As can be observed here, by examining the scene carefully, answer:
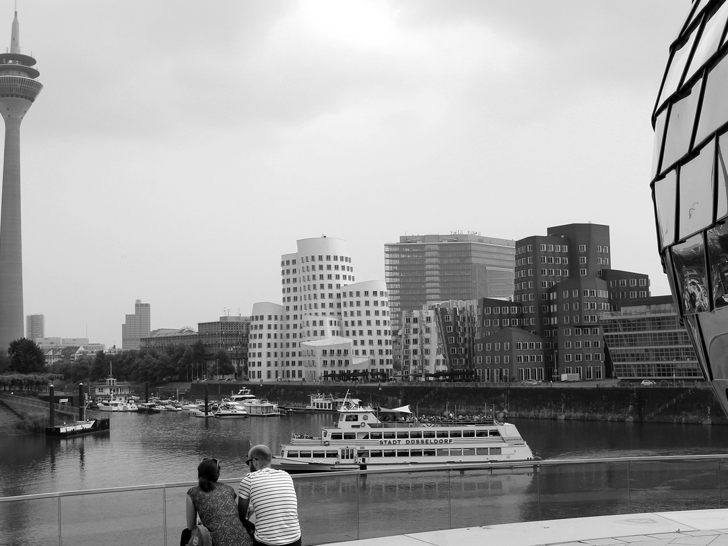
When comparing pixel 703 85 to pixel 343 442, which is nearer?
pixel 703 85

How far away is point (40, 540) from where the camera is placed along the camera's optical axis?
886 centimetres

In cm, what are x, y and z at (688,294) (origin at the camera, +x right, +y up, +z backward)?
(168, -11, -465)

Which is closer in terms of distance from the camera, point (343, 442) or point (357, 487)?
point (357, 487)

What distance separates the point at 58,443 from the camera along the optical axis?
219 feet

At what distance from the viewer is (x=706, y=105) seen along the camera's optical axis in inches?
172

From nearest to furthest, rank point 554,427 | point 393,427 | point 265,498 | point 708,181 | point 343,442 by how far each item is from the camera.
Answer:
point 708,181, point 265,498, point 343,442, point 393,427, point 554,427

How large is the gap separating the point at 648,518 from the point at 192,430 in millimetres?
68510

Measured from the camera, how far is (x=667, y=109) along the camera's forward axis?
16.2 feet

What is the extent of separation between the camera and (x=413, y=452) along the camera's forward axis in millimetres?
43391

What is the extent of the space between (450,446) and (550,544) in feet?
105

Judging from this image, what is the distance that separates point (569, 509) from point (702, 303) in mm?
7717

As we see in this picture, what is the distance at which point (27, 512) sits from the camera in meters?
8.92

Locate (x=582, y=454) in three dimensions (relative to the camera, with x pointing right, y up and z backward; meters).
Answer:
(13.10, -10.92, -53.14)

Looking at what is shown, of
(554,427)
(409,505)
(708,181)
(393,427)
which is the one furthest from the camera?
(554,427)

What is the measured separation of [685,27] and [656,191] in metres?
0.95

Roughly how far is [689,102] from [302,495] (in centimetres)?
707

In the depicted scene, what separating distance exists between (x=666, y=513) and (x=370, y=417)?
59.2 metres

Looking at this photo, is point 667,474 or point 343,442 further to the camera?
point 343,442

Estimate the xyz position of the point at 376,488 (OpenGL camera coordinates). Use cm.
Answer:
(14, -259, -1055)

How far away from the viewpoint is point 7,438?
231 feet

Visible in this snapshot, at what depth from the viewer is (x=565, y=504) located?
11575 mm

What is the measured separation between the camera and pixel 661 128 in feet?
16.5
